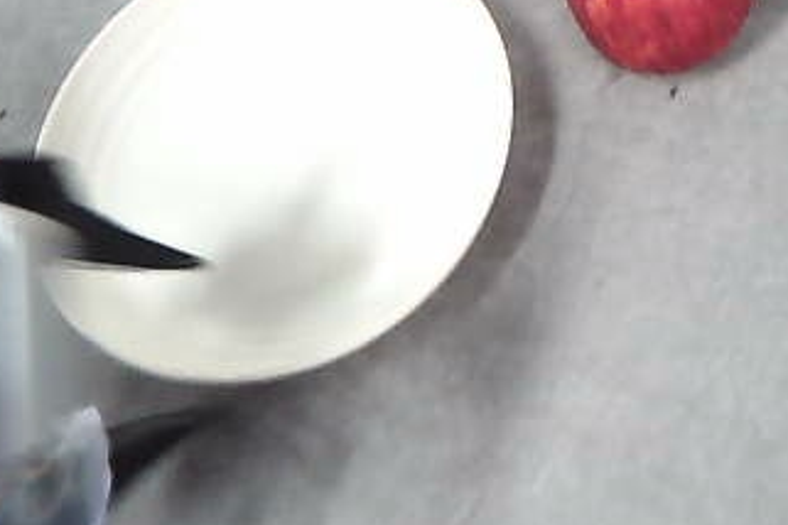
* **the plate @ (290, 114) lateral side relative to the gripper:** Left
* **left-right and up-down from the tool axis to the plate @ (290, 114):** Left: 3 in, down: 2 in
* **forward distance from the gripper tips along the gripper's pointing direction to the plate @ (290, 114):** 13 in
